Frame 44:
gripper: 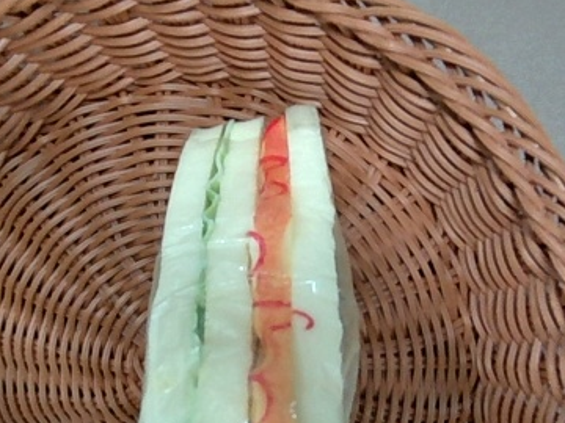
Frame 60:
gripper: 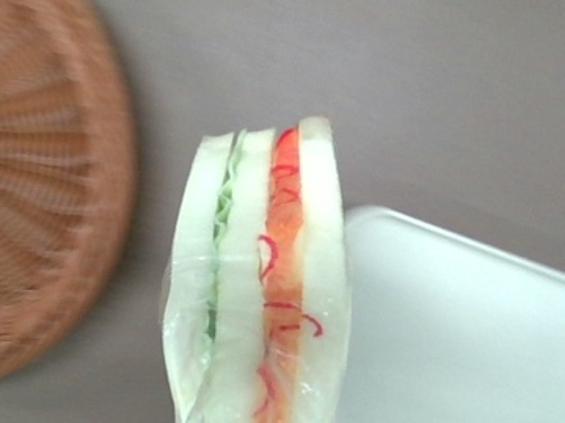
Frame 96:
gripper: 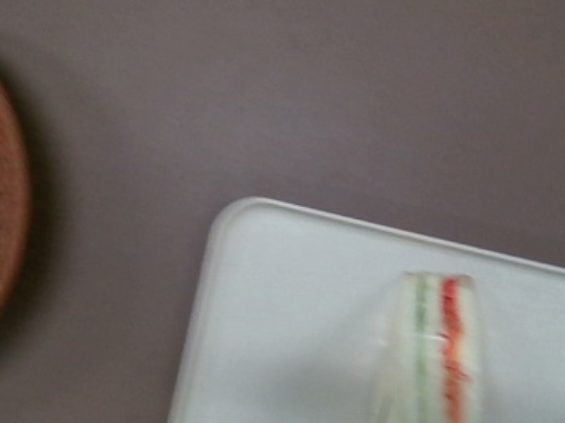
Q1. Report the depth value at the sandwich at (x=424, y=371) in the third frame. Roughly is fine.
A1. The picture puts the sandwich at (x=424, y=371) in the third frame at a depth of 36 cm.

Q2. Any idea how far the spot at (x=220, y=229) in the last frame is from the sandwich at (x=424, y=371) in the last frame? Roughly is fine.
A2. From the spot at (x=220, y=229) in the last frame to the sandwich at (x=424, y=371) in the last frame it is 17 cm.

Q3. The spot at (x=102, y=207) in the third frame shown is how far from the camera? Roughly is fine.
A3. Relative to the camera, the spot at (x=102, y=207) in the third frame shown sits at a depth of 45 cm.

